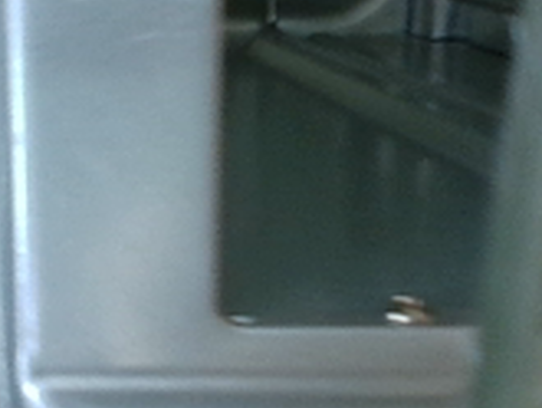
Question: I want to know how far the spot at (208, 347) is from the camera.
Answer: 120 millimetres from the camera.

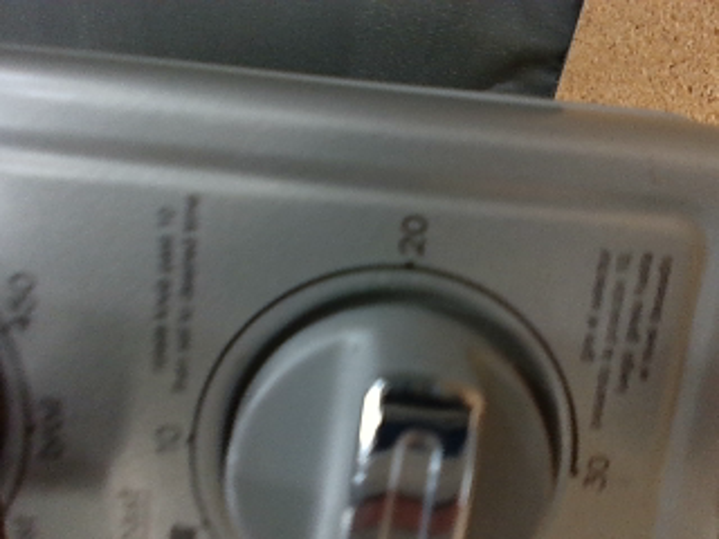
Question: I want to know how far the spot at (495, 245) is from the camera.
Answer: 73 millimetres from the camera.

